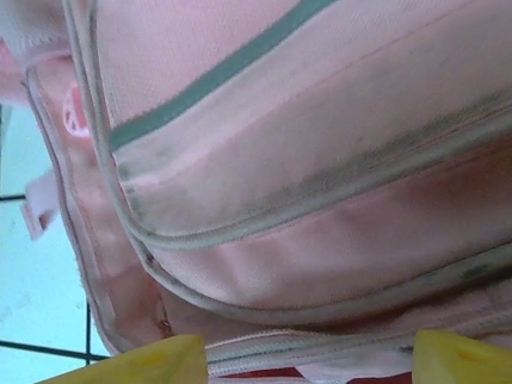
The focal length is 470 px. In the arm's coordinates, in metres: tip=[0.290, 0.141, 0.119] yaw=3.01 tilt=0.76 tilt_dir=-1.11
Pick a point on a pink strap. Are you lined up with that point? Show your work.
Pink strap: pixel (41, 205)
Where the gripper would land if it went straight down: (434, 303)
Offset right in the picture ≈ -0.252 m
Offset up in the picture ≈ 0.055 m
Picture right, in the arm's axes = (cos(yaw), sin(yaw)) = (cos(3.01), sin(3.01)) = (-0.991, 0.131)
Picture up, in the arm's axes = (-sin(yaw), cos(yaw)) = (-0.131, -0.991)
Move = offset right × picture right + offset up × picture up = -0.252 × (-0.991, 0.131) + 0.055 × (-0.131, -0.991) = (0.243, -0.088) m
Target = tip + move = (0.290, 0.141) + (0.243, -0.088) = (0.533, 0.053) m
Length of the move = √(0.243² + (-0.088)²) = 0.258 m
Lined up (within 0.02 m)? 0.258 ≥ 0.02, so no
